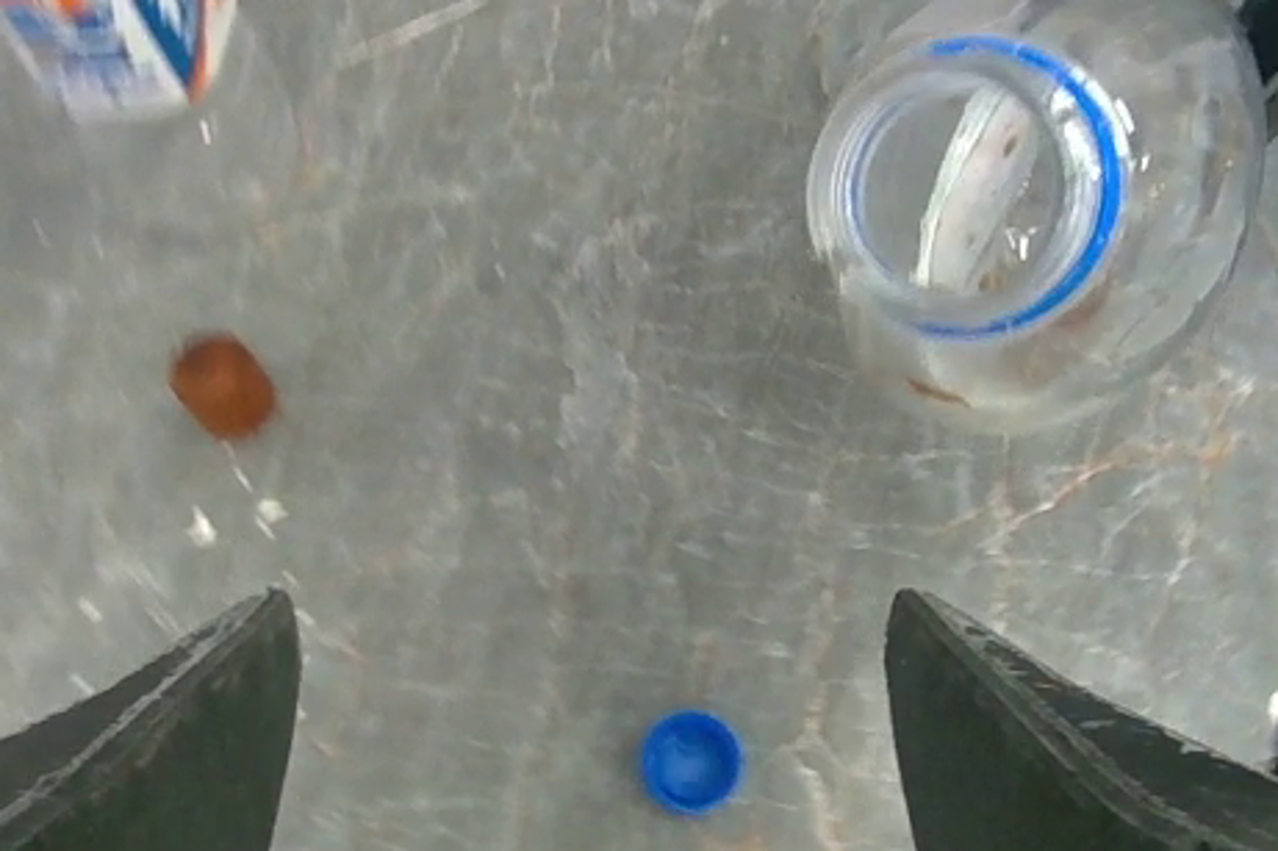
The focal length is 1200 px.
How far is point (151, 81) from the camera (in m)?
0.380
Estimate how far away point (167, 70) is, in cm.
38.0
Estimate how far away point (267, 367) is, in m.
0.442
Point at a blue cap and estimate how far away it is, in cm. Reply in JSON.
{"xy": [688, 741], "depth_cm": 37.1}
